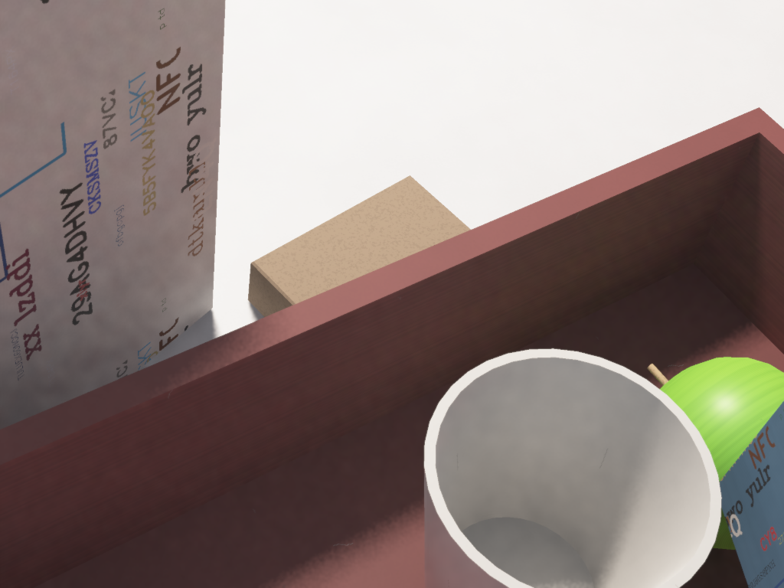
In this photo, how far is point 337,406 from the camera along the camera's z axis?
1.304 feet

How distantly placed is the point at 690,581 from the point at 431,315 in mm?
122

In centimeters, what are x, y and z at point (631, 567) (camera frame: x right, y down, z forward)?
(7.2, 8.2, 36.7)

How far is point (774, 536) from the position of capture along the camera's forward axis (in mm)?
330

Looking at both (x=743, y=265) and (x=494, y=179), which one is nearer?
(x=743, y=265)

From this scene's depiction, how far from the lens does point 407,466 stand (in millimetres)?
412

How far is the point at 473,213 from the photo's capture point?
0.50 metres

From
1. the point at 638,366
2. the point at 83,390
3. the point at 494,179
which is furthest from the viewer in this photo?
the point at 494,179

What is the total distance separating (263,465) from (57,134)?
0.446 feet

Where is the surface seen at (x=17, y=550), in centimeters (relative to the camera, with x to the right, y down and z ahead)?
(-10.6, 7.2, 34.6)

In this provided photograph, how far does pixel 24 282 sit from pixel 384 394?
12.9cm

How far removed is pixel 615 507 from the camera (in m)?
0.38

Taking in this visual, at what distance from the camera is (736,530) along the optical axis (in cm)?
34.9

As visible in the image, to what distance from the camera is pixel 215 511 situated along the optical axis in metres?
0.39

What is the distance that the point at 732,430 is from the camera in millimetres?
367

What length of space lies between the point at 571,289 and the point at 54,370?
181 millimetres

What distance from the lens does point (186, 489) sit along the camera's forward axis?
0.38m

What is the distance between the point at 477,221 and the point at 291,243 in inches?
3.46

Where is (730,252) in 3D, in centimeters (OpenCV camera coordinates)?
(13.0, -1.6, 47.1)

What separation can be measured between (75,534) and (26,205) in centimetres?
10.2

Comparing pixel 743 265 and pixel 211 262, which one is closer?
pixel 211 262

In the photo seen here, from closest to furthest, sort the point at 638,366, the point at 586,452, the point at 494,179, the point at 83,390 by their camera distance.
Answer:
the point at 586,452 → the point at 83,390 → the point at 638,366 → the point at 494,179

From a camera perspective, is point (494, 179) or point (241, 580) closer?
point (241, 580)
